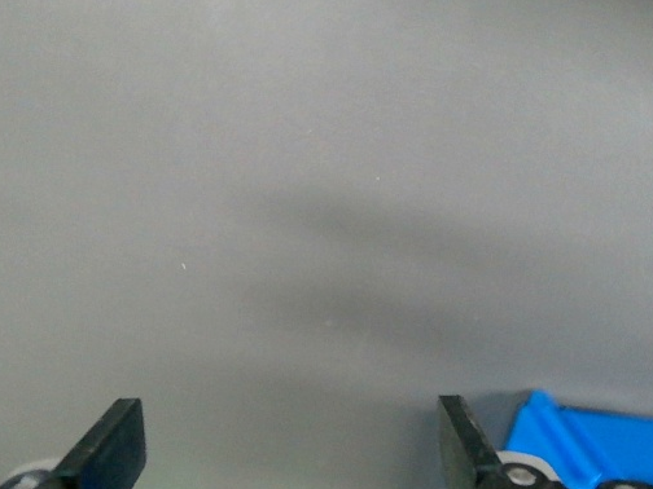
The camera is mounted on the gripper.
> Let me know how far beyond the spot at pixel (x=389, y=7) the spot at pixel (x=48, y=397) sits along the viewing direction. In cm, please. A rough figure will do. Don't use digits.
Eleven centimetres.
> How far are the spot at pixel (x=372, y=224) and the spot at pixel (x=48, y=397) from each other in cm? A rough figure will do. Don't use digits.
Forty centimetres.
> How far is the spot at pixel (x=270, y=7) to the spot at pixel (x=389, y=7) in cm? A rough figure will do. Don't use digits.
Ten centimetres.
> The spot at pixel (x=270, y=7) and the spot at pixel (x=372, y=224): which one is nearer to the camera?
The spot at pixel (x=270, y=7).
